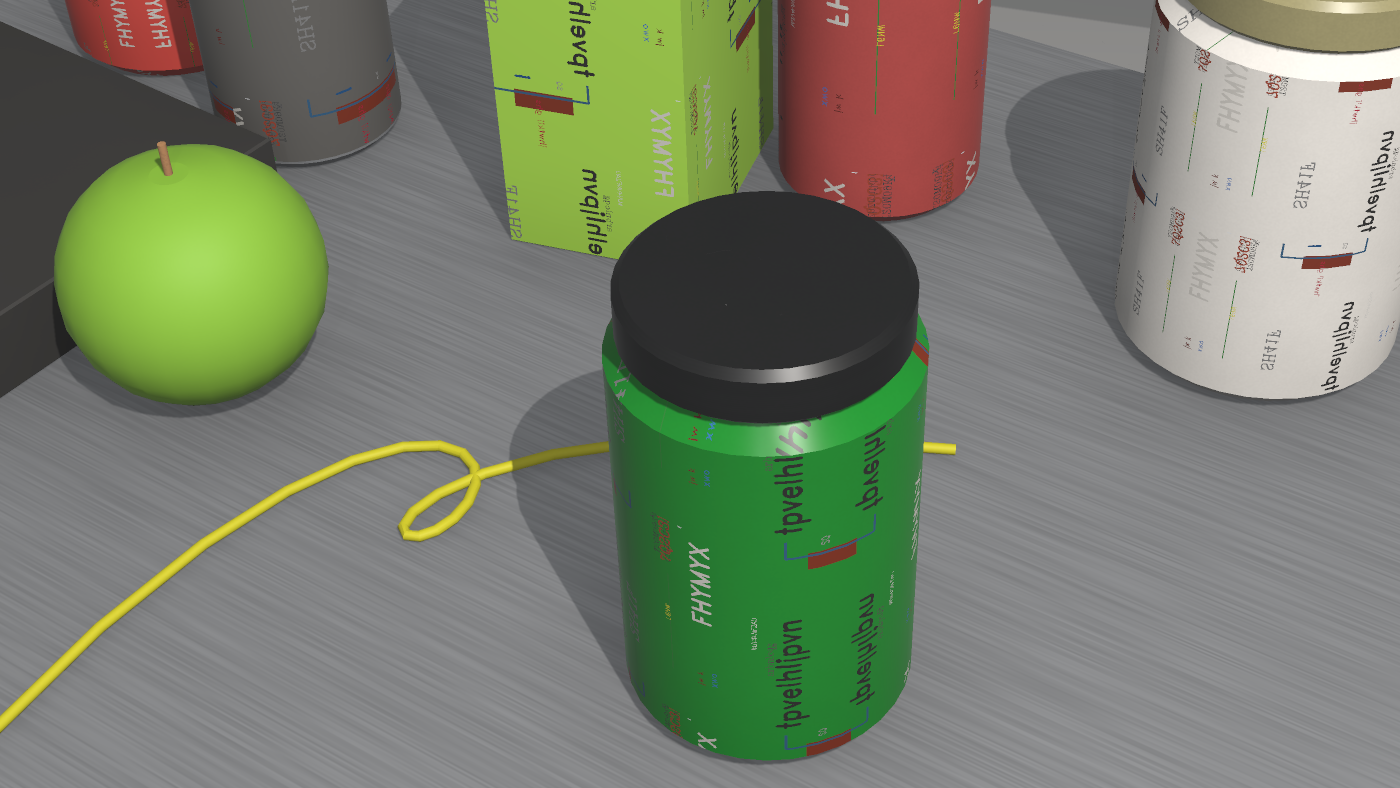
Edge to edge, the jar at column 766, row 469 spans 71mm.
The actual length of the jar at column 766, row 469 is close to 139mm.
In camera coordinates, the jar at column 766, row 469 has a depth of 429mm.
